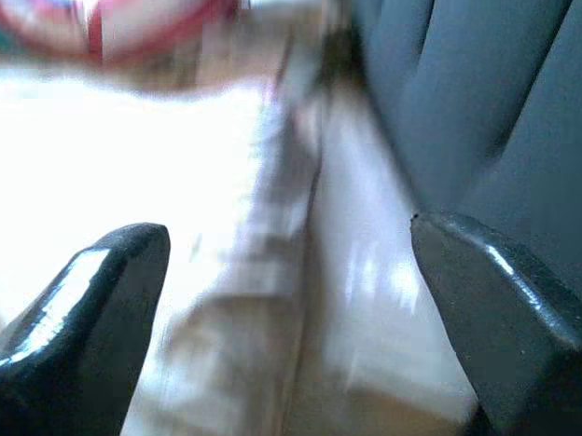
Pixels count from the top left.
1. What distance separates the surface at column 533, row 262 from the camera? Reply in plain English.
About 7 cm from the camera.
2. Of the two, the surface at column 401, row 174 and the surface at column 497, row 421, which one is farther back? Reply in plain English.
The more distant is the surface at column 401, row 174.
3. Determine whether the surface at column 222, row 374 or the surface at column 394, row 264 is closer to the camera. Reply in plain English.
The surface at column 222, row 374, it seems.
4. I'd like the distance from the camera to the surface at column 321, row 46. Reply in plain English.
Somewhere near 80 cm.
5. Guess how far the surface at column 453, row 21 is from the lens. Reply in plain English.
Around 42 cm.
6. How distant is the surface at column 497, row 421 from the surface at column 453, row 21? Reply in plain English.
I get 46 cm.
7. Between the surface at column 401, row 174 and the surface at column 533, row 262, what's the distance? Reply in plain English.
Just about 50 cm.
